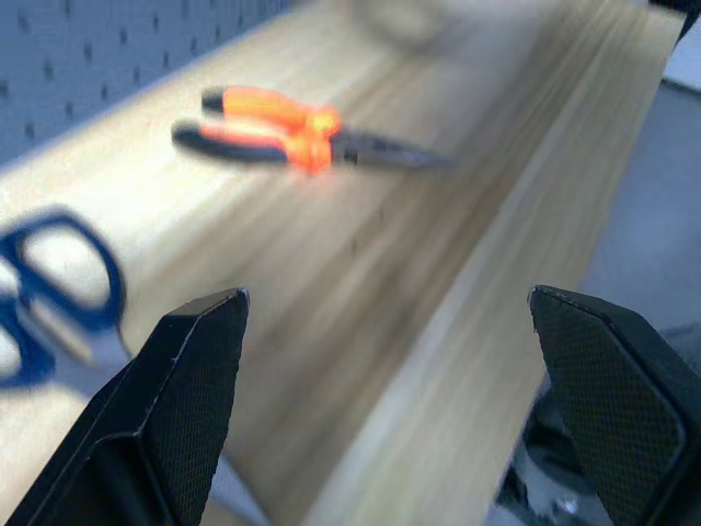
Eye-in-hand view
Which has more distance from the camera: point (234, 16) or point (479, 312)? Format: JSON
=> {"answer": "point (234, 16)"}
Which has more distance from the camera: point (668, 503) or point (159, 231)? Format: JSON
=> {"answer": "point (159, 231)"}
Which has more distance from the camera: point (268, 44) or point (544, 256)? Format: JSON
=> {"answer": "point (268, 44)"}
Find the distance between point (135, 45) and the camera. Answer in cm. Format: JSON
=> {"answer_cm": 26.3}
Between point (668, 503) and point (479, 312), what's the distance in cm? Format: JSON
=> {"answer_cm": 14.7}
